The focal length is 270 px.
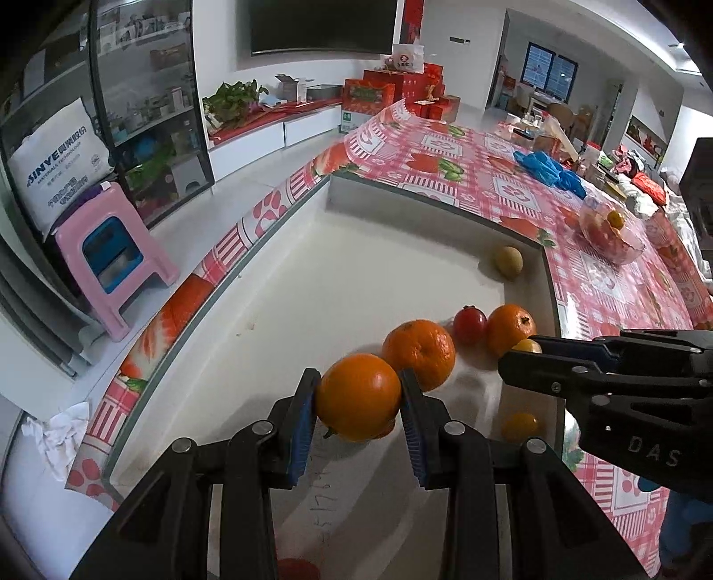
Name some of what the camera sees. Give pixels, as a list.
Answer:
- clear glass bowl (617, 239)

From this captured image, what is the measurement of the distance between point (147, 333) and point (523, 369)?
0.200 m

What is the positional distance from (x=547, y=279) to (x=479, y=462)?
0.181 meters

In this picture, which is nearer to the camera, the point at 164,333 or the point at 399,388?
the point at 399,388

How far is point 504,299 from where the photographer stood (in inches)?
7.97

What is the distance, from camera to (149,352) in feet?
0.402

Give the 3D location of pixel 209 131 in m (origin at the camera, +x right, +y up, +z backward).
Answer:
(-0.789, 0.912, -1.075)

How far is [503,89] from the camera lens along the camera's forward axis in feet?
11.754

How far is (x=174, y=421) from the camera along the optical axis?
0.122 meters

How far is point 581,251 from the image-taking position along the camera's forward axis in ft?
0.889

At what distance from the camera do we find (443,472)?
6.4 cm

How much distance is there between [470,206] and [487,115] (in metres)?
4.603

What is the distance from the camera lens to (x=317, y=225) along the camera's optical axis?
0.766 feet

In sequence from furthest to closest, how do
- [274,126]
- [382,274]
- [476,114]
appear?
[476,114]
[274,126]
[382,274]

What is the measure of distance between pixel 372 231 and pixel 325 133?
1.980 meters

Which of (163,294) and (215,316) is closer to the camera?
(215,316)

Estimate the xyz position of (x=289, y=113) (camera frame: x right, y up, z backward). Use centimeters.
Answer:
(-42.4, 116.8, -134.6)

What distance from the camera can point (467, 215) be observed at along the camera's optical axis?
218 mm
